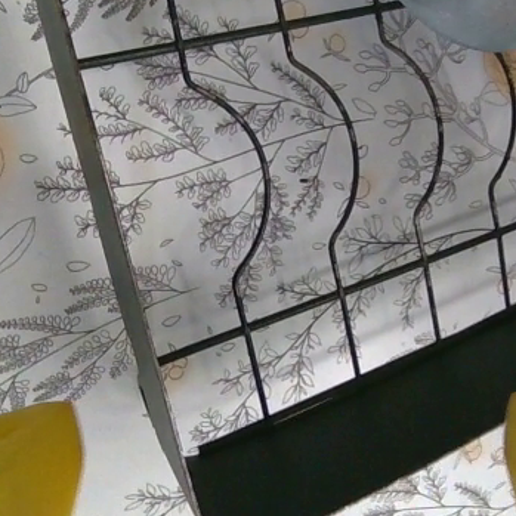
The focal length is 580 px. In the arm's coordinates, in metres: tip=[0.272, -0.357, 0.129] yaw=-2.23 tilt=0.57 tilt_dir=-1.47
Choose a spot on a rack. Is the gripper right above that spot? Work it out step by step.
Rack: at (314, 454)
Going straight down, the gripper lands at: (148, 297)
Error right in the picture ≈ 0.039 m
Error up in the picture ≈ -0.042 m
Picture right, in the arm's axes = (cos(yaw), sin(yaw)) = (cos(-2.23), sin(-2.23)) = (-0.612, -0.790)
Picture up, in the arm's axes = (-sin(yaw), cos(yaw)) = (0.790, -0.612)
Move = error right × picture right + error up × picture up = 0.039 × (-0.612, -0.790) + (-0.042) × (0.790, -0.612) = (-0.057, -0.005) m
Target = tip + move = (0.272, -0.357) + (-0.057, -0.005) = (0.215, -0.362) m
Distance to move = √((-0.057)² + (-0.005)²) = 0.057 m
Lined up (within 0.02 m)? 0.057 ≥ 0.02, so no
